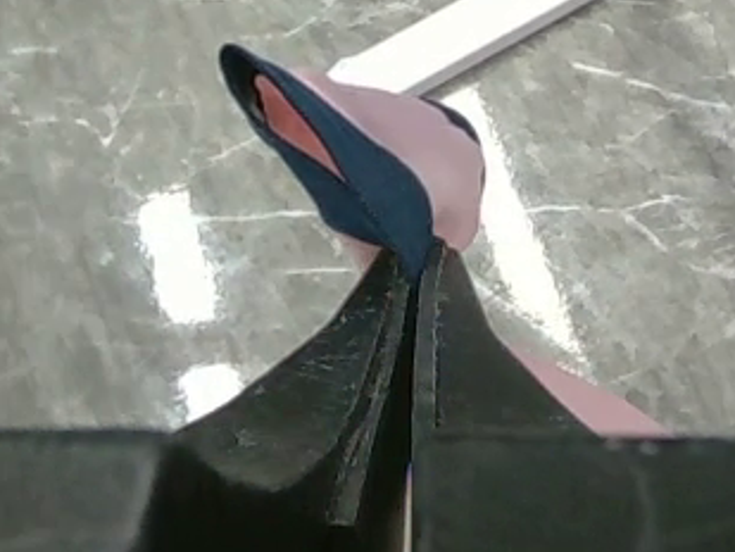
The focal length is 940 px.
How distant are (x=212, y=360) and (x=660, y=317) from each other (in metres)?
0.217

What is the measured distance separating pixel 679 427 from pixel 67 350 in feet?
0.976

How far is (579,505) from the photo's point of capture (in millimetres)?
33

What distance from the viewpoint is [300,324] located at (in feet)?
1.538

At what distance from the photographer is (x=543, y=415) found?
3.28 inches

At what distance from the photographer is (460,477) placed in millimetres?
34

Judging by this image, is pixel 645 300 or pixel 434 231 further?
pixel 645 300

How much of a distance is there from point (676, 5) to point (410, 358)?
435 millimetres

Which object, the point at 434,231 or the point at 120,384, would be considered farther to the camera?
the point at 120,384

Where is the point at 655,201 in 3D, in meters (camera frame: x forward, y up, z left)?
(0.456, 0.037, -0.144)

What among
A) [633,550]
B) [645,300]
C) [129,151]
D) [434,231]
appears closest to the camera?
[633,550]

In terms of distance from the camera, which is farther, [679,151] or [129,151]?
[129,151]

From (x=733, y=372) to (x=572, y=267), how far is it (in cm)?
9.0

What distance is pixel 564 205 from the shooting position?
1.518 ft

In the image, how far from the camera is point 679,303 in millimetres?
444

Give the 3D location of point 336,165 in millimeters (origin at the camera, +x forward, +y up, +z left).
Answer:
(134, 16, 4)

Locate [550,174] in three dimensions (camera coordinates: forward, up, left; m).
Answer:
(0.467, 0.051, -0.093)

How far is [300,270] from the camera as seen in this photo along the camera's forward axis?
1.559 ft

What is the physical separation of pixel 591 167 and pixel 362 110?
0.343m

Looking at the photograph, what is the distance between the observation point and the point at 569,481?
0.110ft

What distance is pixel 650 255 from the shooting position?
1.479 feet

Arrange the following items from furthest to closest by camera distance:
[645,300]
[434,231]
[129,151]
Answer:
[129,151] → [645,300] → [434,231]

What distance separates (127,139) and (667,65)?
0.289 metres
